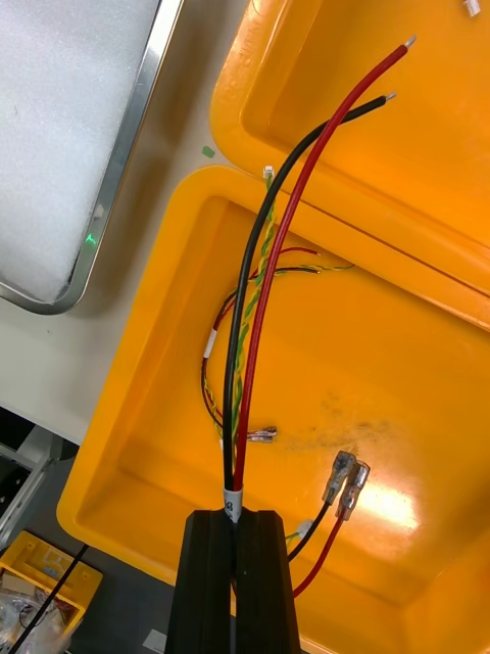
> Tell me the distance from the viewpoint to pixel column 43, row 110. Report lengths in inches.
10.0
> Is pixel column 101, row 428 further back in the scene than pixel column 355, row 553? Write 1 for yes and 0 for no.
0
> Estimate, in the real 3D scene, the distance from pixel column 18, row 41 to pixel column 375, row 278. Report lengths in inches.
10.5
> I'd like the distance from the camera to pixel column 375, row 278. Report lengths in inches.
10.4
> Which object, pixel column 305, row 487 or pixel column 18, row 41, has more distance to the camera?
pixel column 305, row 487
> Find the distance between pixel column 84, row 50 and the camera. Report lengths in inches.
9.4
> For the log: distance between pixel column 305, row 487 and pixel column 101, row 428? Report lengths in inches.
7.0
